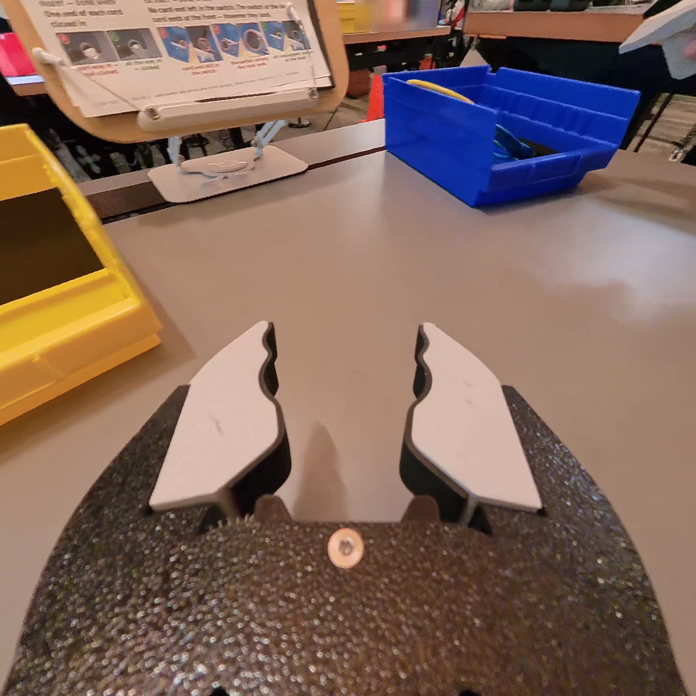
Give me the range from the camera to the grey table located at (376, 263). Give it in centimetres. 30.8 centimetres.
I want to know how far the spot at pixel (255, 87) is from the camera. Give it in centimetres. 34.7 centimetres.
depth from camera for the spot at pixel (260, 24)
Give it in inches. 13.4 inches.
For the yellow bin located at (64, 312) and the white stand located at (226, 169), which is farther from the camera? The white stand.
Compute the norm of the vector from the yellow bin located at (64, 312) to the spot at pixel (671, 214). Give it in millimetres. 679 millimetres.
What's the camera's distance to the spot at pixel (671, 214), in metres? 0.365 metres.
